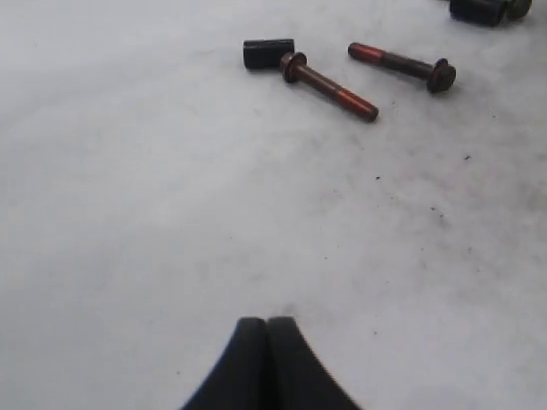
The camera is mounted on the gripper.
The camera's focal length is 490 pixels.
Question: What's the camera depth reading for the sleeve, in cm? Reply in plain English.
Answer: It's about 32.8 cm away.

